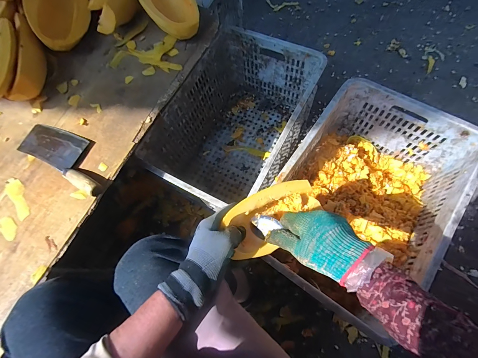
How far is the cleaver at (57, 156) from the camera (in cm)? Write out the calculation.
Edge pixels: (24, 137), (102, 187)
Real span: about 19.7 cm
Span in the image = sqrt((102 - 24)^2 + (187 - 137)^2) = 93 px
Focal length: about 250 px
Distance = focal length * real span / span in the image = 250 * 19.7 / 93 = 53.0 cm
